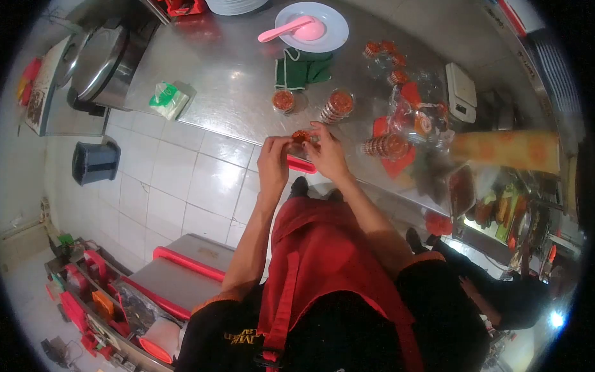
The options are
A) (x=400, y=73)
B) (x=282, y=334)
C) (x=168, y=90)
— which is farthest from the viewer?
(x=400, y=73)

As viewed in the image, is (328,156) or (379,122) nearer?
(328,156)

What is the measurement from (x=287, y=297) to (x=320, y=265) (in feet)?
0.27

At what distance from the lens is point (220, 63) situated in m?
0.49

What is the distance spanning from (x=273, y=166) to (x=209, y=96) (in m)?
0.31

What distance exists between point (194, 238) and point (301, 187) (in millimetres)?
1013

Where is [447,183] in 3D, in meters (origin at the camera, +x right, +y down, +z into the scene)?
(0.458, -0.010, 0.475)

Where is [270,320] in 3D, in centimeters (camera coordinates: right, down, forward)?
(-3.4, 17.9, 21.8)

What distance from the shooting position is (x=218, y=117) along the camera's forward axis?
509 millimetres

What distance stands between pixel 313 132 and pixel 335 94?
14.3 cm

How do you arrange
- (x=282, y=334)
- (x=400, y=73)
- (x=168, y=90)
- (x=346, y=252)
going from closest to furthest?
(x=282, y=334) < (x=346, y=252) < (x=168, y=90) < (x=400, y=73)

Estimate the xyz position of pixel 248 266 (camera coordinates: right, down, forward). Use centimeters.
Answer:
(-10.3, 17.1, 38.5)

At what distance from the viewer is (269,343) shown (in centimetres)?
17.8

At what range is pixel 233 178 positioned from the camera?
58.07 inches

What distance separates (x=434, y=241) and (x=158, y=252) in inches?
91.67

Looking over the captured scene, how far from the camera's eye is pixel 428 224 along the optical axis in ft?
4.22

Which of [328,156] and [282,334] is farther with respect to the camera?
[328,156]

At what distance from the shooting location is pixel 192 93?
0.49m

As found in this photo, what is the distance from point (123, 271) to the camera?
1.16 meters

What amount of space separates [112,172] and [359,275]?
2148mm

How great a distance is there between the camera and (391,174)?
0.55 m

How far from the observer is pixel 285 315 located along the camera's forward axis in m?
0.22

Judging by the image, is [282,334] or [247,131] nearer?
[282,334]
